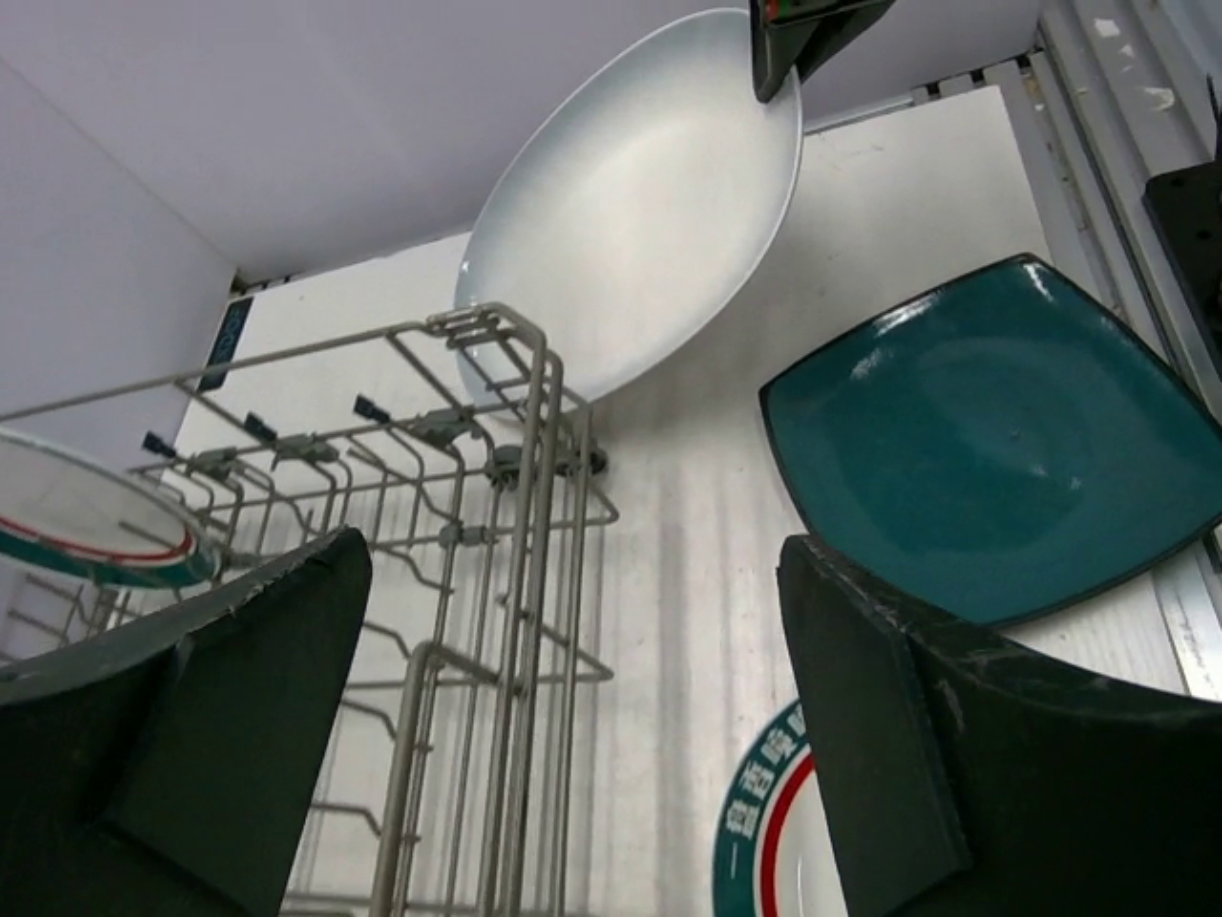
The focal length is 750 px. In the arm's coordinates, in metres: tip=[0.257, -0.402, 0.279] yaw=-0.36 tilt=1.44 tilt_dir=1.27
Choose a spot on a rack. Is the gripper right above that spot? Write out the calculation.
Rack: at (478, 501)
Spot straight below the gripper: (784, 758)
Gap right in the image ≈ -0.183 m
Gap up in the image ≈ 0.175 m
Image right, in the arm's axes = (cos(yaw), sin(yaw)) = (cos(-0.36), sin(-0.36)) = (0.936, -0.352)
Image up, in the arm's axes = (-sin(yaw), cos(yaw)) = (0.352, 0.936)
Move = gap right × image right + gap up × image up = -0.183 × (0.936, -0.352) + 0.175 × (0.352, 0.936) = (-0.110, 0.228) m
Goal = tip + move = (0.257, -0.402) + (-0.110, 0.228) = (0.147, -0.174) m
Distance to move = √((-0.110)² + 0.228²) = 0.253 m
Lined up (within 0.02 m)? 0.253 ≥ 0.02, so no
